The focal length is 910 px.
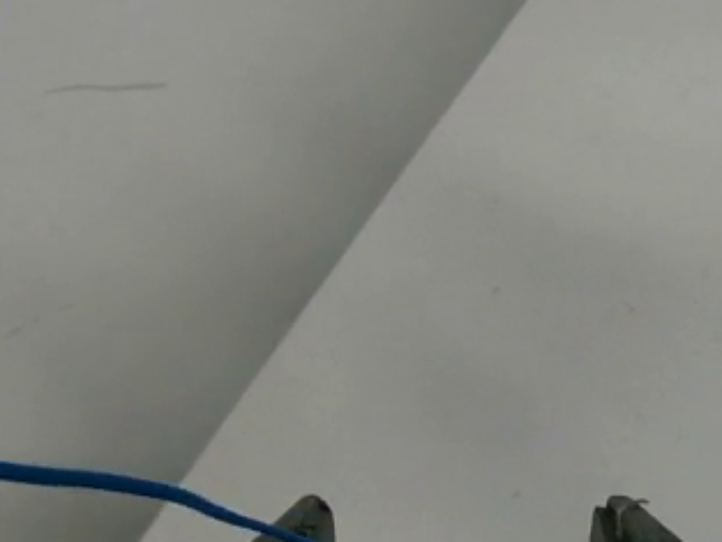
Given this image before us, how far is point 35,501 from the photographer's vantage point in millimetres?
714

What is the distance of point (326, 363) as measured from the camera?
55.5cm

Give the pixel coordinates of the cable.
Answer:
[70,478]

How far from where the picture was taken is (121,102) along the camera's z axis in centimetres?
65.8

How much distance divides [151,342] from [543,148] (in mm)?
355

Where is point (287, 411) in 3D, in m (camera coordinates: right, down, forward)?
(-0.044, 0.087, 0.562)

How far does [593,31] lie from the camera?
520 millimetres

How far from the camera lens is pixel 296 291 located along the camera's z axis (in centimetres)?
73.3

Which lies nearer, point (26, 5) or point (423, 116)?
point (26, 5)

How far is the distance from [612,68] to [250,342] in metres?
0.37

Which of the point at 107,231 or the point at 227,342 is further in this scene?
the point at 227,342

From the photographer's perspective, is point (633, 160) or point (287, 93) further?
point (287, 93)

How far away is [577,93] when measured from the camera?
0.50m

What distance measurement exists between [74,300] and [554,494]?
44.2 centimetres

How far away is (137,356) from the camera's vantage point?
0.71 metres

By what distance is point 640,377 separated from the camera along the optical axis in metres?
0.35

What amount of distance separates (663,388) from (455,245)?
0.20 meters

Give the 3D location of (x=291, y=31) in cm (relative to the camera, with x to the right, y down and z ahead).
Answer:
(-4.7, -16.9, 68.1)
